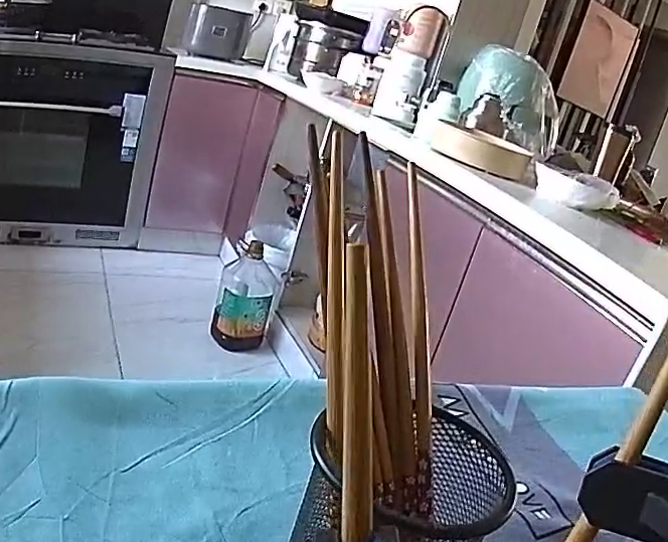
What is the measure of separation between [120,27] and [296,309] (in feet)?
4.425

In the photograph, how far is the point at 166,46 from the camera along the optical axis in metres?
2.292

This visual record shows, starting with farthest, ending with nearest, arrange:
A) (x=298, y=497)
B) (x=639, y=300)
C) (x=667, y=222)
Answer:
(x=667, y=222)
(x=639, y=300)
(x=298, y=497)

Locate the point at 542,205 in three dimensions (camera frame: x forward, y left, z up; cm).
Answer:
(99.2, -34.4, 11.7)

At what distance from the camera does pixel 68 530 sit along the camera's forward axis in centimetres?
24.4

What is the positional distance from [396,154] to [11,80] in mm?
1368

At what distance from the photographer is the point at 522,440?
0.429m

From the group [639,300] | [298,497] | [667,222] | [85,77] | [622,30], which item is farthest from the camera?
[622,30]

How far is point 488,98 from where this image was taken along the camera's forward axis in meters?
1.349

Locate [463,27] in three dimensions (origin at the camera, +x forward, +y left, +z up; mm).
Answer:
(1677, -361, 717)

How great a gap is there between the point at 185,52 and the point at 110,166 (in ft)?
1.628

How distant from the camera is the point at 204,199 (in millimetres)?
2293

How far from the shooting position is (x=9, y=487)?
0.254 m

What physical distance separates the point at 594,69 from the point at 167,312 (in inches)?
111.29

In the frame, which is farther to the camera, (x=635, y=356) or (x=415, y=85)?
(x=415, y=85)

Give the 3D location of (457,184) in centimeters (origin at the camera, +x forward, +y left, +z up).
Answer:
(108.5, -21.6, 15.8)

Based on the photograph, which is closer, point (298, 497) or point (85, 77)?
point (298, 497)

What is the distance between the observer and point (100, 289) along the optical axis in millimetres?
1918

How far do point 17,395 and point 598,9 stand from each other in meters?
3.698

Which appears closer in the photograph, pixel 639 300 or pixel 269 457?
pixel 269 457

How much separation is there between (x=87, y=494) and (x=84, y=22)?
2.302 meters

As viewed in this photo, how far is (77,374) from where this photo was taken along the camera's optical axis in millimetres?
1479

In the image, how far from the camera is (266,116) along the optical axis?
6.969ft
